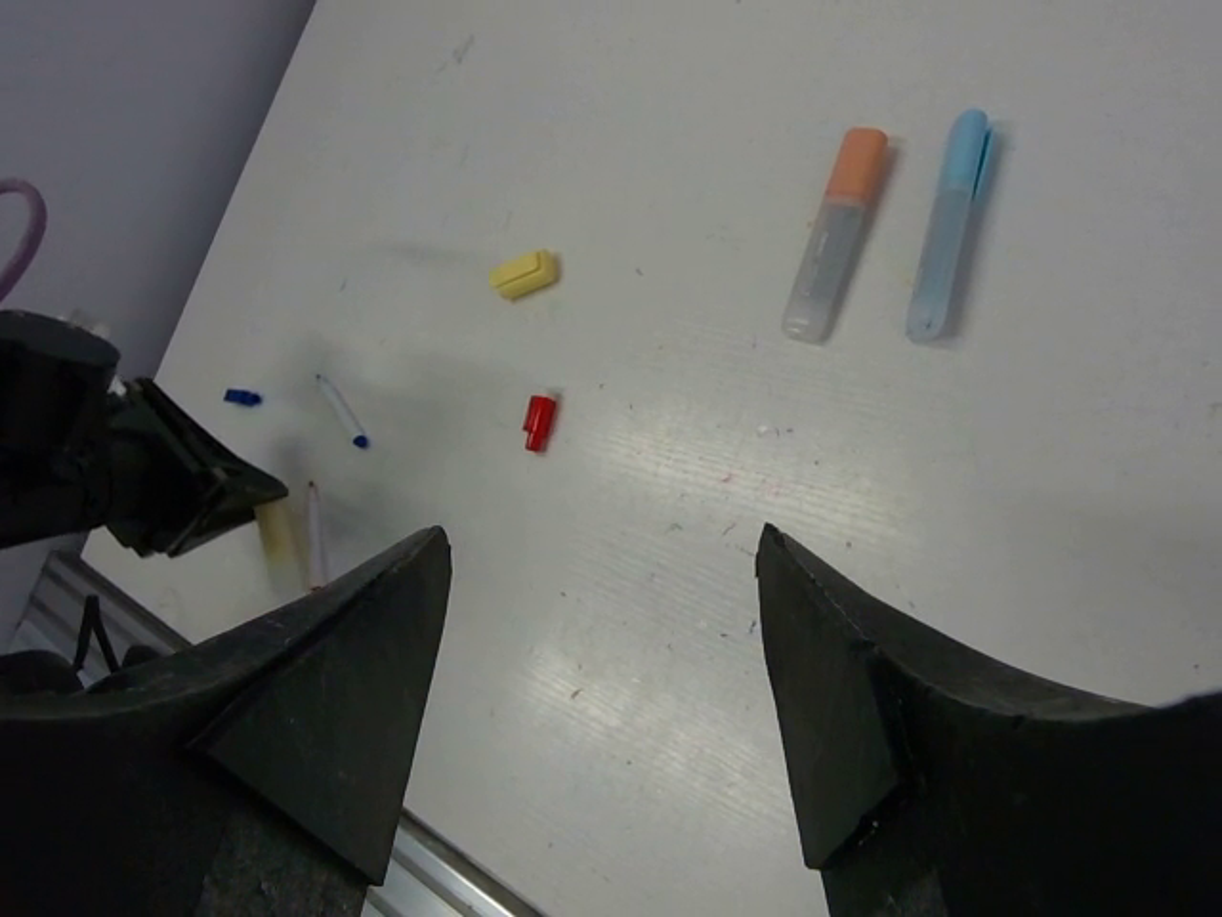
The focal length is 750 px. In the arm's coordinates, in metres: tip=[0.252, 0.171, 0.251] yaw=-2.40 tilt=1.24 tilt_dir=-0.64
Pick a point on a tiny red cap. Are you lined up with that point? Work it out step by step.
Tiny red cap: at (539, 421)
Spot straight below the gripper: (873, 633)
Gap right in the picture ~ -0.185 m
Gap up in the picture ~ 0.134 m
Picture right, in the arm's axes = (cos(yaw), sin(yaw)) = (cos(-2.40), sin(-2.40)) = (-0.737, -0.675)
Picture up, in the arm's axes = (-sin(yaw), cos(yaw)) = (0.675, -0.737)
Move = gap right * picture right + gap up * picture up = -0.185 * (-0.737, -0.675) + 0.134 * (0.675, -0.737) = (0.227, 0.026) m
New position = tip + move = (0.252, 0.171) + (0.227, 0.026) = (0.479, 0.197) m
Length of the move = sqrt(0.227**2 + 0.026**2) = 0.228 m
Lined up (within 0.02 m)? 0.228 >= 0.02, so no
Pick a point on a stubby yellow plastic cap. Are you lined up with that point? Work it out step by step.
Stubby yellow plastic cap: at (522, 276)
Spot straight below the gripper: (873, 633)
Gap right in the picture ~ -0.198 m
Gap up in the picture ~ 0.237 m
Picture right, in the arm's axes = (cos(yaw), sin(yaw)) = (cos(-2.40), sin(-2.40)) = (-0.737, -0.675)
Picture up, in the arm's axes = (-sin(yaw), cos(yaw)) = (0.675, -0.737)
Move = gap right * picture right + gap up * picture up = -0.198 * (-0.737, -0.675) + 0.237 * (0.675, -0.737) = (0.306, -0.041) m
New position = tip + move = (0.252, 0.171) + (0.306, -0.041) = (0.558, 0.130) m
Length of the move = sqrt(0.306**2 + (-0.041)**2) = 0.309 m
Lined up (within 0.02 m)? 0.309 >= 0.02, so no
